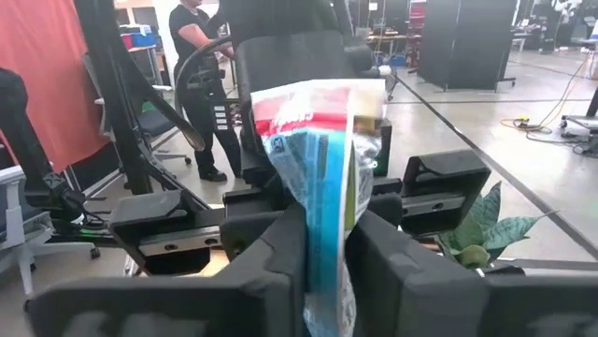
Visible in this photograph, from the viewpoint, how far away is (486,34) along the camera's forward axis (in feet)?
15.65

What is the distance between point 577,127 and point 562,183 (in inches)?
59.64

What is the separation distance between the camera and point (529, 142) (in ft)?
11.26

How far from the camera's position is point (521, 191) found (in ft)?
8.26

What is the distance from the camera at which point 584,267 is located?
1.73m

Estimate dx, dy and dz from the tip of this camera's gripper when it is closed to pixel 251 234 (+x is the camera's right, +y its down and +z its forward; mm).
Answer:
(-30, 11, 21)

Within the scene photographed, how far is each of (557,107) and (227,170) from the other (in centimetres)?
469.1

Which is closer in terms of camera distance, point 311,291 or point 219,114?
point 311,291

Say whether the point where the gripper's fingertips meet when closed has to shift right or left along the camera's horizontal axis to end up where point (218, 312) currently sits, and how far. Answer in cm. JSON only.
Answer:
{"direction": "left", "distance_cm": 1.9}

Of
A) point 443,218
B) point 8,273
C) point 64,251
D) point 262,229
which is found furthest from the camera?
point 64,251

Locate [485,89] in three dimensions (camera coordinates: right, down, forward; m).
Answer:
(3.278, -1.340, 5.181)

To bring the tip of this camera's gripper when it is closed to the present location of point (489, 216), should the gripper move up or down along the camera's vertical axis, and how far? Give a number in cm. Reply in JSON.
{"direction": "down", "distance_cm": 5.8}

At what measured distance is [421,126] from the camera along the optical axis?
3991 mm

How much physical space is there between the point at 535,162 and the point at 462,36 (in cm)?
278.9

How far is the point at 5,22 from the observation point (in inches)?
75.43

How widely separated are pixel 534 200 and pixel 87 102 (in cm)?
380.0

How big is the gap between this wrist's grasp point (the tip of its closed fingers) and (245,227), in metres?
0.04

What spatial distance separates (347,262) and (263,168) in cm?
7.4

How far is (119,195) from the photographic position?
2.63m

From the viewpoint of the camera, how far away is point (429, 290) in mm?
52

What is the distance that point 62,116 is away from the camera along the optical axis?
2310 mm

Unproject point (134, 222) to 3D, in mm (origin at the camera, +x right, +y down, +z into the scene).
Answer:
(-77, 26, 140)

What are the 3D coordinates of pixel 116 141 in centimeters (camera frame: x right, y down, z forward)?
(-37.2, -5.0, 61.0)

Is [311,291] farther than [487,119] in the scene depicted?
No

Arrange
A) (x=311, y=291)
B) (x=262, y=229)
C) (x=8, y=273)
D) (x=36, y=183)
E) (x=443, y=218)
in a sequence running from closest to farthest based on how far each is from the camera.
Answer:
(x=311, y=291) → (x=262, y=229) → (x=443, y=218) → (x=36, y=183) → (x=8, y=273)

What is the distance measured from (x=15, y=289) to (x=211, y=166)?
4.788 ft
